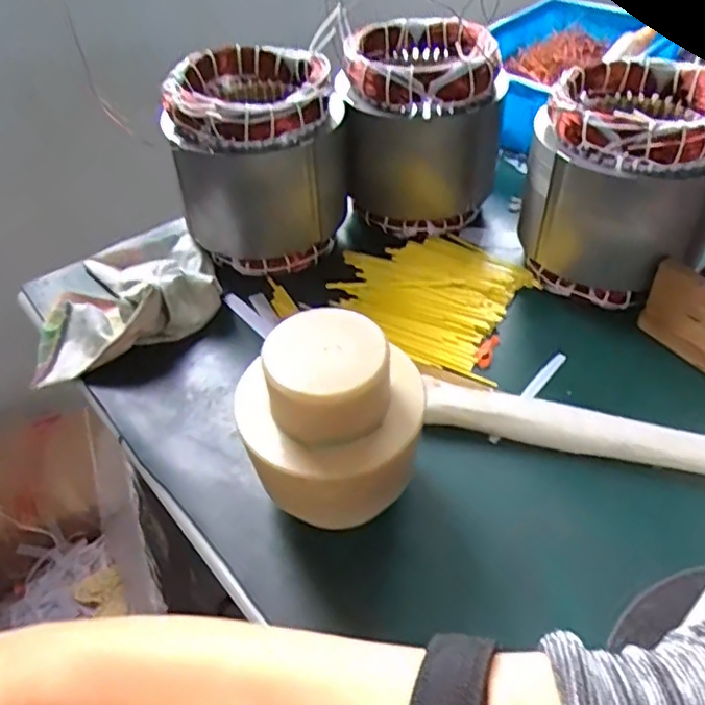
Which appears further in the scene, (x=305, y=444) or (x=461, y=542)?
(x=461, y=542)

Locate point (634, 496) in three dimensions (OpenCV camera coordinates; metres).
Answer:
(0.193, 0.099, 0.443)

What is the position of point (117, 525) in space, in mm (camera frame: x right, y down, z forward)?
(-352, 258, 969)

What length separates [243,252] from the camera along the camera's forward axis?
1.991ft

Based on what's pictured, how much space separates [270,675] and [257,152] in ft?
1.371

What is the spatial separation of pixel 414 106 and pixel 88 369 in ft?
1.156

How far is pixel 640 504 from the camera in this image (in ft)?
1.448

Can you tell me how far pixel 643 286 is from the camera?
1.758ft

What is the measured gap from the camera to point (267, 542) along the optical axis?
0.442 meters

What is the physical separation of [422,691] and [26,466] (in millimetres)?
903

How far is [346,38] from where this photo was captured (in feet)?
1.966

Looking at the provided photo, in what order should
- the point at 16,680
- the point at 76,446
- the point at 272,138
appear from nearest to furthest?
1. the point at 16,680
2. the point at 272,138
3. the point at 76,446

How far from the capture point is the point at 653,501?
44.0cm

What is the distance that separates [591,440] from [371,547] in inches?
6.64

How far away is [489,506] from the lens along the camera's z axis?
0.461m

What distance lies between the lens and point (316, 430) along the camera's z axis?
0.353 metres

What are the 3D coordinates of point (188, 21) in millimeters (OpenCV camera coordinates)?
(-246, -495, 968)

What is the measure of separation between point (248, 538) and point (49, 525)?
0.654 meters

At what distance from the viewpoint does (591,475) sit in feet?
1.491

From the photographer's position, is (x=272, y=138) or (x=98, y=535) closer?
(x=272, y=138)

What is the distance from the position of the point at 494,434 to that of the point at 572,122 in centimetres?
24.3

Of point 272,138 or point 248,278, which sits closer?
point 272,138

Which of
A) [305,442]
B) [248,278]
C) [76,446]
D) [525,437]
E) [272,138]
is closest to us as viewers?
[305,442]
